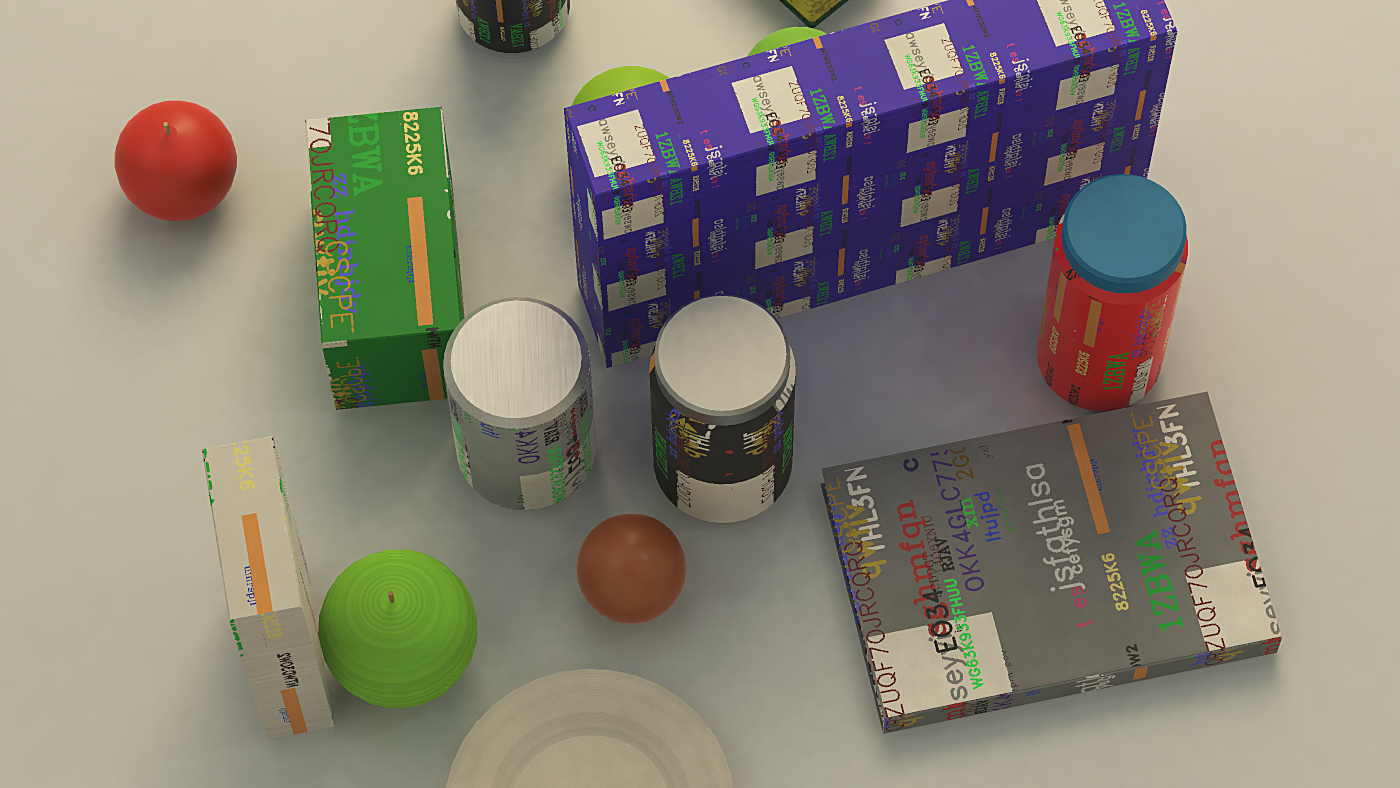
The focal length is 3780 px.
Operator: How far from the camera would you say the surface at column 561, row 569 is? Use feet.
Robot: 6.5 ft
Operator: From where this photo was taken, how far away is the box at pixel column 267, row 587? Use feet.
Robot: 5.9 ft
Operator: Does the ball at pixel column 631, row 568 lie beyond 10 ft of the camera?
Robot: no
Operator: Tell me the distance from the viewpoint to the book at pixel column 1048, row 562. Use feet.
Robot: 6.4 ft
